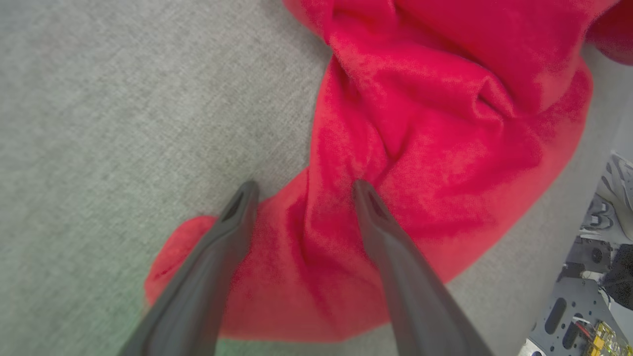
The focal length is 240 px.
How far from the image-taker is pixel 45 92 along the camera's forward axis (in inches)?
3.39

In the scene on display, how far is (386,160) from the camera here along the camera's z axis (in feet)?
0.339

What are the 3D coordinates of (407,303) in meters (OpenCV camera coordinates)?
(0.023, 0.033, 0.059)

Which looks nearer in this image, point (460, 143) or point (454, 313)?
point (454, 313)

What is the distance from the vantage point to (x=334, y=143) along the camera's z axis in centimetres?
9.9

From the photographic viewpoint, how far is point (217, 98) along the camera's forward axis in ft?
0.313

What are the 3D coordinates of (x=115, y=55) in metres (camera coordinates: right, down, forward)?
(-0.078, -0.045, 0.092)

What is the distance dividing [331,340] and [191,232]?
0.066 meters

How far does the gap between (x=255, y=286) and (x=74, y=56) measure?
11.3cm

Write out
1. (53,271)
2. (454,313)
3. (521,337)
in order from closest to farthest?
1. (454,313)
2. (53,271)
3. (521,337)

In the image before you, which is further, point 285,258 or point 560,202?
point 560,202

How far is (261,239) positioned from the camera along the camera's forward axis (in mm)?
91

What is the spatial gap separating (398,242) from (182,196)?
77mm

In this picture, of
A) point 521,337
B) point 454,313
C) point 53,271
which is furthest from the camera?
point 521,337

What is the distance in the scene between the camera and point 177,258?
3.25 inches

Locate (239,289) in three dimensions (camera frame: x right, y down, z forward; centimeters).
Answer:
(-2.7, 4.3, 8.5)

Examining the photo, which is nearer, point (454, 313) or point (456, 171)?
point (454, 313)

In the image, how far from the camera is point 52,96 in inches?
3.40

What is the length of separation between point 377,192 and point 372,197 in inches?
0.42

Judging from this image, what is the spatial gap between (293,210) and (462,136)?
0.263ft

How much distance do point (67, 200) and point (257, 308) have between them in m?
0.078

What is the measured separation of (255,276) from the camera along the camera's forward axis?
0.087 metres

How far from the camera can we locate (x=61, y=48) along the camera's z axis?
0.294 feet
